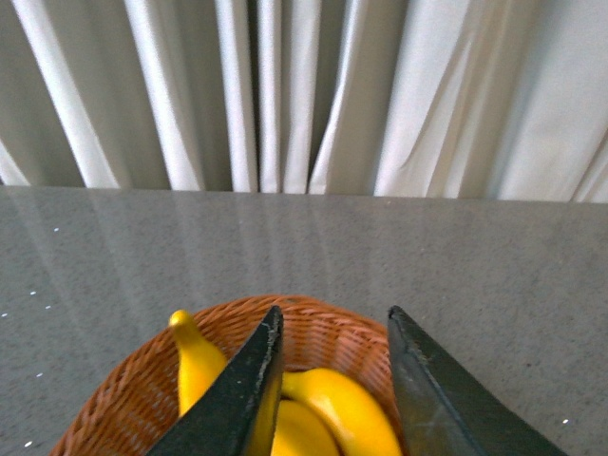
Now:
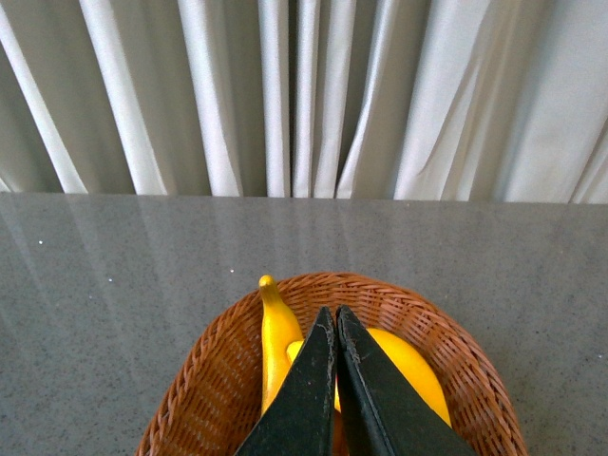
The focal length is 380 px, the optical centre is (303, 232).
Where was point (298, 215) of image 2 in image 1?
[263, 213]
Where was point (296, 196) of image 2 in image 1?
[264, 190]
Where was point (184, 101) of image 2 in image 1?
[133, 81]
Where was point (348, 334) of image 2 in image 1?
on the gripper
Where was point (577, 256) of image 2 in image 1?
[577, 266]
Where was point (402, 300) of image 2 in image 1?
[362, 334]
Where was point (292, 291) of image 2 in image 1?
[229, 318]
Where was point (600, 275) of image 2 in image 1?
[605, 290]
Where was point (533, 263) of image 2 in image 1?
[527, 275]
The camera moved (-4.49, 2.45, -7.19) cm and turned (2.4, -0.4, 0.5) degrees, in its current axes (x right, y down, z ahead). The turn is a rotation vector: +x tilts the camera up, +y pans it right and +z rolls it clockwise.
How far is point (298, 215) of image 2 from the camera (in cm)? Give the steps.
In image 1: (263, 213)
Lens distortion: small
With the camera's turn undone = (263, 213) rotated by (-2.4, 0.4, -0.5) degrees = (266, 229)
Disparity in x = 266 - 298 = -32 px
Pixels from centre = 266 - 303 = -37 px
Depth = (focal length * move right - pixels from centre * move ahead) / disparity = (380 * (-4.49) - (-37) * (-7.19)) / (-32) = (-1706.2 - 266.03) / (-32) = -1972.23 / (-32) = 61.6 cm
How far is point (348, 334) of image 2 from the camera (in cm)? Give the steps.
In image 1: it moves with the camera, so can't triangulate
Depth by eye: about 8.4 cm
